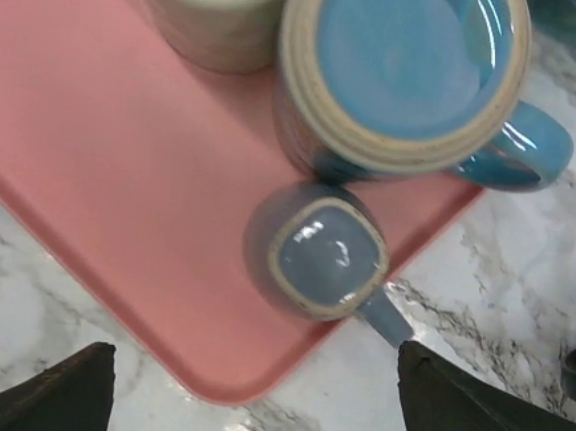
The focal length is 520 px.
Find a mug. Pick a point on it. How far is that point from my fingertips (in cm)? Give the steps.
Where the fingertips would meet: at (254, 352), depth ≈ 14.9 cm
Mug: at (402, 56), depth ≈ 16.6 cm
Ahead = object depth - fingertip depth = 16.6 - 14.9 = 1.7 cm
Right of the fingertips ≈ 4.7 cm
Down from the fingertips ≈ -9.3 cm
Total distance = √(ahead² + right² + down²) = √(1.7² + 4.7² + (-9.3)²) = 10.6 cm
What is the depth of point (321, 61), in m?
0.166
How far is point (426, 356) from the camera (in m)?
0.126
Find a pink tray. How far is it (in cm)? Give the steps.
Position in the image: (134, 158)
Edges: (18, 218), (179, 58)
Apparent span = √((179 - 18)² + (218 - 58)²) = 227 px
Real span ≈ 12.1 cm
Depth = focal length × real span / apparent span = 520 × 12.1 / 227 = 27.7 cm
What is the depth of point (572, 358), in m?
0.288
